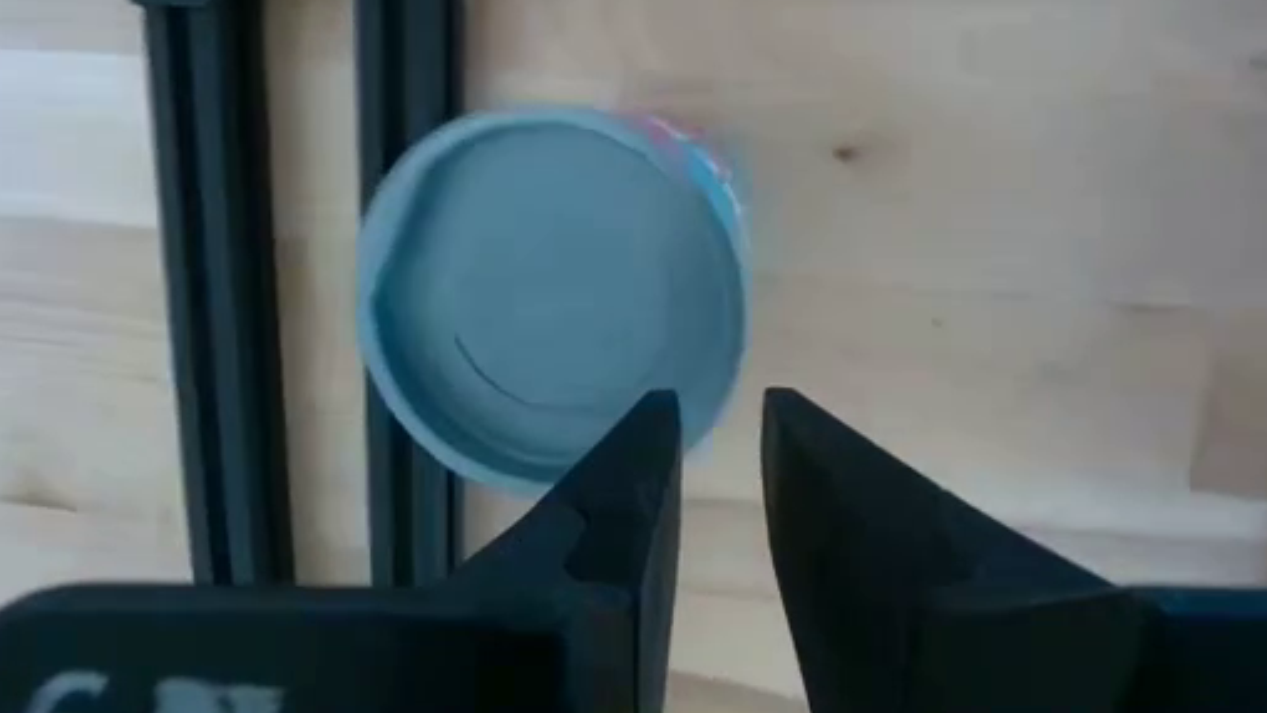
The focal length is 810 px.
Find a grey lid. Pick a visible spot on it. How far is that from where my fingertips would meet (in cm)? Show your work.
Where the fingertips would meet: at (716, 427), depth ~ 11.0 cm
Grey lid: at (552, 269), depth ~ 13.2 cm
Ahead = object depth - fingertip depth = 13.2 - 11.0 = 2.2 cm
Right of the fingertips ~ -2.5 cm
Down from the fingertips ~ -2.2 cm
Straight-line distance = sqrt(ahead**2 + right**2 + down**2) = sqrt(2.2**2 + (-2.5)**2 + (-2.2)**2) = 4.0 cm
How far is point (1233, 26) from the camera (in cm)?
18.0
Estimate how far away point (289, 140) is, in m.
0.216
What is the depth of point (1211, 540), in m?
0.208
